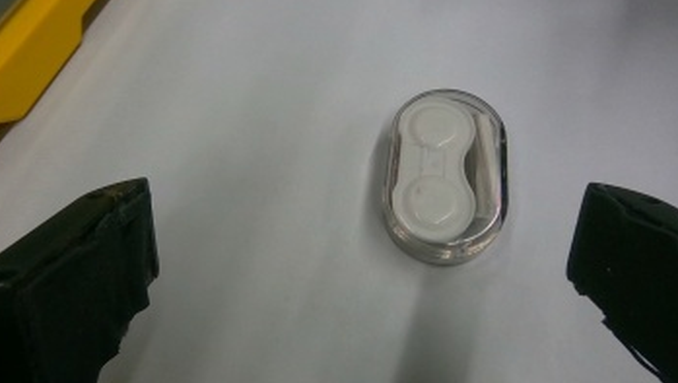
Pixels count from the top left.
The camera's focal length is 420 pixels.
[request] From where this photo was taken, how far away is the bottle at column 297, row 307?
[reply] I can't spot any bottle.
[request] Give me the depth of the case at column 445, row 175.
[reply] That's 14.5cm.
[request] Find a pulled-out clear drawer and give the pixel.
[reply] I can't answer that: there isn't a pulled-out clear drawer in the photo.
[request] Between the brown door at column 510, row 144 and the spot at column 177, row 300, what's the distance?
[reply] I can't answer that: there isn't a brown door in the photo.
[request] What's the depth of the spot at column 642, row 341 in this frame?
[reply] 7.6cm from the camera.
